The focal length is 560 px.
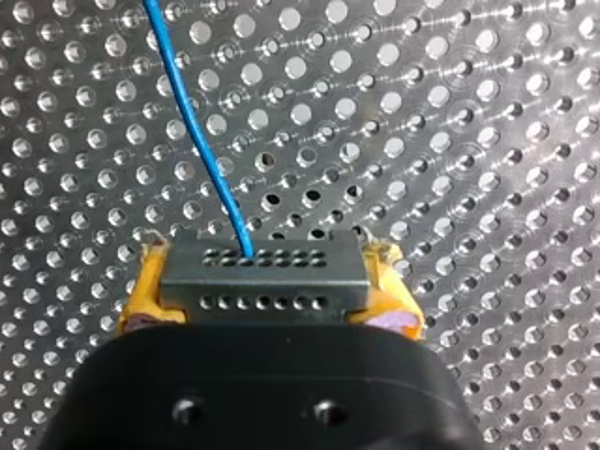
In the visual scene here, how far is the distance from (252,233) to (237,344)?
0.655 ft

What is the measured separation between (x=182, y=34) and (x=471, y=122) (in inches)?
5.26

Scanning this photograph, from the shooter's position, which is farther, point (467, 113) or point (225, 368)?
point (467, 113)

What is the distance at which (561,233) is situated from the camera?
27.1cm

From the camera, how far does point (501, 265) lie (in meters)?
0.28

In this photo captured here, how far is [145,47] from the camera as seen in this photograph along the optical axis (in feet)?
0.84

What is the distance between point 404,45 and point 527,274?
0.12 metres

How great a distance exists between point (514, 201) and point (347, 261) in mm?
174

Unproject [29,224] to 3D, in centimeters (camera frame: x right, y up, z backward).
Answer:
(-14.2, 0.1, -28.8)

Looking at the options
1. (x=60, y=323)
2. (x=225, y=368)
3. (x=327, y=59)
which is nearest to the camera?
(x=225, y=368)

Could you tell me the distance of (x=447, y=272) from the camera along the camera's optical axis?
0.922ft

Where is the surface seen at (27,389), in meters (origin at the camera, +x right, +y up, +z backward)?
(-0.164, -0.098, -0.329)

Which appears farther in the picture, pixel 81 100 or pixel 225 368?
pixel 81 100

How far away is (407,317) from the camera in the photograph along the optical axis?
11.5cm

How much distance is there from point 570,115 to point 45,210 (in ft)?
0.83

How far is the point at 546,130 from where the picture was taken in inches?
10.08

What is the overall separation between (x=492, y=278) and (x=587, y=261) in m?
0.04

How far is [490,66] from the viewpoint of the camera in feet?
0.81

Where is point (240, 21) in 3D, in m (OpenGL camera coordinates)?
(-0.026, 0.089, -0.248)

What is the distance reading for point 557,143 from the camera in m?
0.26

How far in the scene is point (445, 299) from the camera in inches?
11.31

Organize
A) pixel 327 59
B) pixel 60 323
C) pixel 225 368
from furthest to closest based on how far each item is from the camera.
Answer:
pixel 60 323
pixel 327 59
pixel 225 368
